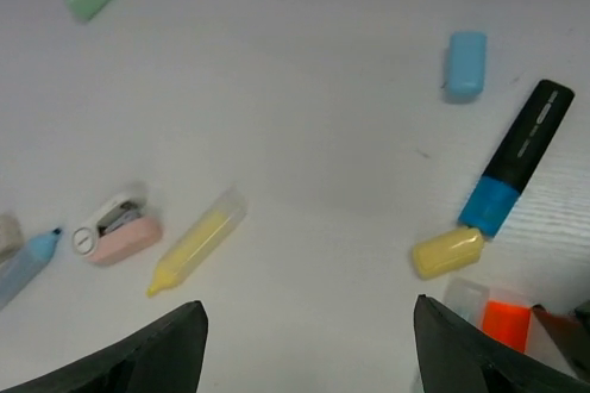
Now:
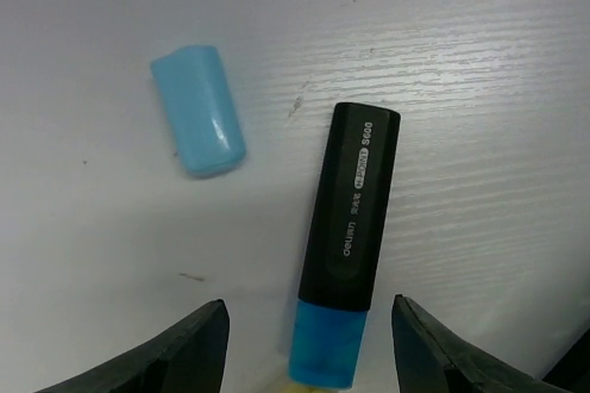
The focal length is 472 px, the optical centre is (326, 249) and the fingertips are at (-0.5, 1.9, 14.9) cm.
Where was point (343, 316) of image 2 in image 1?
[505, 189]
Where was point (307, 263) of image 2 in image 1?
[494, 156]
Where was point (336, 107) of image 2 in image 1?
[540, 81]
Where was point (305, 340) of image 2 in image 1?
[477, 198]
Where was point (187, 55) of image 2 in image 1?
[471, 35]
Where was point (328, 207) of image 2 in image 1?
[517, 129]
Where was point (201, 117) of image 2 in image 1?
[468, 65]
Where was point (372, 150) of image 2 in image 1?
[553, 106]
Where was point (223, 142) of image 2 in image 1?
[473, 81]
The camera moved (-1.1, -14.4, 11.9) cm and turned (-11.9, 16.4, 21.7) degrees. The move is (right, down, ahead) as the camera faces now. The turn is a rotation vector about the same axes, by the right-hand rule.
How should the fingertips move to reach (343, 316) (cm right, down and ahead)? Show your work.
Match in image 1: (505, 189)
Lens distortion: small
With the camera's turn undone = (505, 189) rotated by (11.9, -16.4, -21.7) degrees = (318, 55)
Shift in y = 55 - 316 = -261 px
Pixels from centre = 55 - 249 = -194 px
Depth = (focal length * move down - pixels from centre * move ahead) / shift = (472 * (-14.4) - (-194) * 11.9) / (-261) = (-6796.8 - (-2308.6)) / (-261) = -4488.2 / (-261) = 17.2 cm
Right of the camera = (x - centre x) * depth / focal length = (343 - 326) * 17.2 / 472 = 0.6 cm
Down from the camera = (y - centre y) * depth / focal length = (316 - 249) * 17.2 / 472 = 2.4 cm
Offset = (right, down, depth) - fingertips = (0.6, 2.4, 17.2) - (-0.5, 1.9, 14.9) = (1.1, 0.5, 2.3) cm
If I closed now, would that point be between the fingertips? no
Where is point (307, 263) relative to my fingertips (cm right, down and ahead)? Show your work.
Match in image 1: (494, 156)
Lens distortion: small
With the camera's turn undone = (494, 156) rotated by (11.9, -16.4, -21.7) degrees = (296, 24)
Shift in y = 24 - 263 = -239 px
Pixels from centre = 24 - 249 = -225 px
Depth = (focal length * move down - pixels from centre * move ahead) / shift = (472 * (-14.4) - (-225) * 11.9) / (-239) = (-6796.8 - (-2677.5)) / (-239) = -4119.3 / (-239) = 17.2 cm
Right of the camera = (x - centre x) * depth / focal length = (307 - 326) * 17.2 / 472 = -0.7 cm
Down from the camera = (y - centre y) * depth / focal length = (263 - 249) * 17.2 / 472 = 0.5 cm
Offset = (right, down, depth) - fingertips = (-0.7, 0.5, 17.2) - (-0.5, 1.9, 14.9) = (-0.2, -1.4, 2.3) cm
If I closed now, would that point be between the fingertips? no
